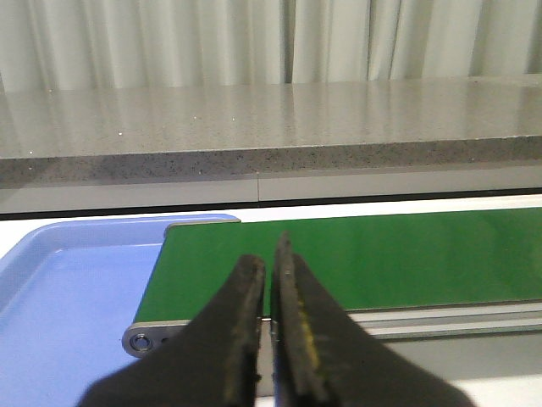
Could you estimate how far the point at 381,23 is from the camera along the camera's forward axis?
3.632 feet

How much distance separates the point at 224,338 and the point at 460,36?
4.116ft

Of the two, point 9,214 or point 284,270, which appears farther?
point 9,214

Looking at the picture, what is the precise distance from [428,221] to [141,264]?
329 mm

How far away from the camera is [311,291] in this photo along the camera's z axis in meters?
0.09

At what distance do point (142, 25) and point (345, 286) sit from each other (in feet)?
3.31

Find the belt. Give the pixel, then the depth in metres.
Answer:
(356, 255), 0.380 metres

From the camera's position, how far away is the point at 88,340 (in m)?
0.38

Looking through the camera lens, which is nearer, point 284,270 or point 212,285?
point 284,270

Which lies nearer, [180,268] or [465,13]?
[180,268]

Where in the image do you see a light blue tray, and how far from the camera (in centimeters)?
(68,287), 45.9 centimeters

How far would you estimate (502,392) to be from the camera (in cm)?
32.7

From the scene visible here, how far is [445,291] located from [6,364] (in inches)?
14.69

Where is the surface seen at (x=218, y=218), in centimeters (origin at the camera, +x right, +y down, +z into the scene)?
(-7.0, 4.4, 54.0)

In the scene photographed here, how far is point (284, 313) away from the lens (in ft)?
0.29

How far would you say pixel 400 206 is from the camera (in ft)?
2.04

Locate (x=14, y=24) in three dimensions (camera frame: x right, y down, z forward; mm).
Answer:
(-657, -410, 1070)

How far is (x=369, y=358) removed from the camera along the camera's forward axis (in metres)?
0.07

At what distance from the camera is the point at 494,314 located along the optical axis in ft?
1.03
